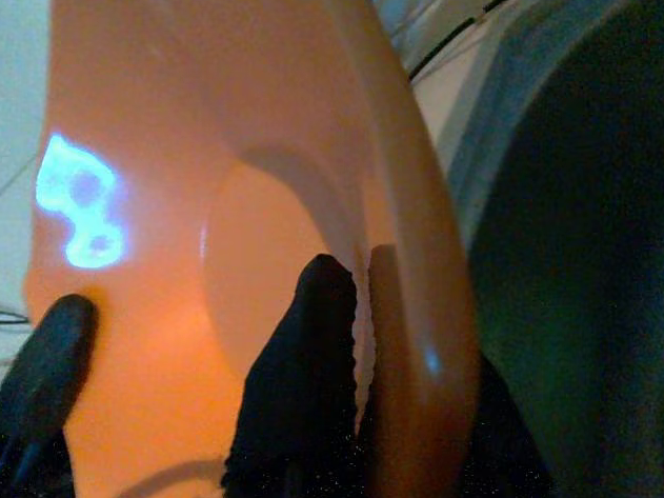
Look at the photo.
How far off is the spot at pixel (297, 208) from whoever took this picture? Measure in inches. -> 5.4
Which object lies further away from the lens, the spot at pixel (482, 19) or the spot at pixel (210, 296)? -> spot at pixel (482, 19)
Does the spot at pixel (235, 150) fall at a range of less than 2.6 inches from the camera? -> No
